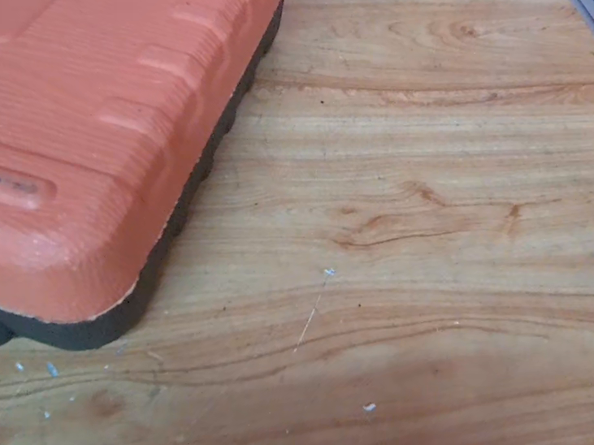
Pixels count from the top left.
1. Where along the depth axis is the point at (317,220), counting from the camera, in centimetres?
22.0 cm
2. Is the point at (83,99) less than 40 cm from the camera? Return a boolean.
true
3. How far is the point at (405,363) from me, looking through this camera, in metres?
0.188 m
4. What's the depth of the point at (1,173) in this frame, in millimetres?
155 mm
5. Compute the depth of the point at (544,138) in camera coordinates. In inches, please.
10.2 in
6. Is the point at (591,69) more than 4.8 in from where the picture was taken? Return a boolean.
true
